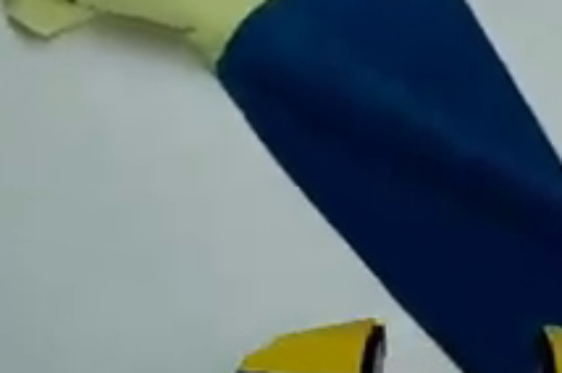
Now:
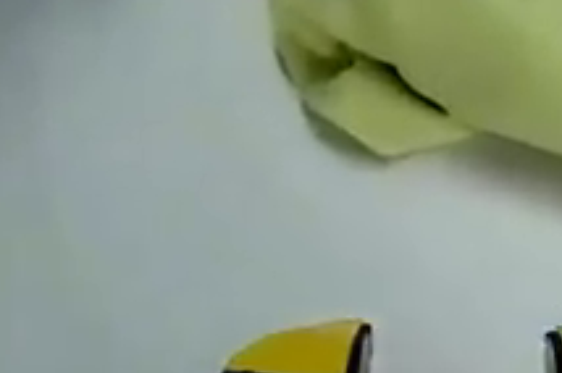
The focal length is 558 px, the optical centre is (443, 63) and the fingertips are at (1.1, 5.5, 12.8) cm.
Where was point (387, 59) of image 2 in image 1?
out of view
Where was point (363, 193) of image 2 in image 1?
[33, 67]
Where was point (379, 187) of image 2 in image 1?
[42, 61]
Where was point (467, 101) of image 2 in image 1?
out of view
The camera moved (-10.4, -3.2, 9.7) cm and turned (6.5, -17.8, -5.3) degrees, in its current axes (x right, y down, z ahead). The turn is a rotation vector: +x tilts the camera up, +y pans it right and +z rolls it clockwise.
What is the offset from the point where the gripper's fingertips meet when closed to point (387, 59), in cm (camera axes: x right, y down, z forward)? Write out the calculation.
Match in image 1: out of view, so can't triangulate
Depth ~ 19.4 cm
Right of the camera = (x - centre x) * depth / focal length = (387 - 443) * 19.4 / 558 = -1.9 cm
Down from the camera = (y - centre y) * depth / focal length = (59 - 63) * 19.4 / 558 = -0.1 cm
From the fingertips = (right, down, depth) - fingertips = (-1.9, -0.1, 19.4) - (1.1, 5.5, 12.8) = (-3.0, -5.6, 6.6) cm
Between the fingers? no
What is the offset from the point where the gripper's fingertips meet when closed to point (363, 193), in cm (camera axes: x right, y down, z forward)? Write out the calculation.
Match in image 1: (33, 67)
Lens distortion: too large to triangulate
Depth ~ 18.1 cm
Right of the camera = (x - centre x) * depth / focal length = (363 - 443) * 18.1 / 558 = -2.6 cm
Down from the camera = (y - centre y) * depth / focal length = (193 - 63) * 18.1 / 558 = 4.2 cm
From the fingertips = (right, down, depth) - fingertips = (-2.6, 4.2, 18.1) - (1.1, 5.5, 12.8) = (-3.7, -1.3, 5.3) cm
Between the fingers? no
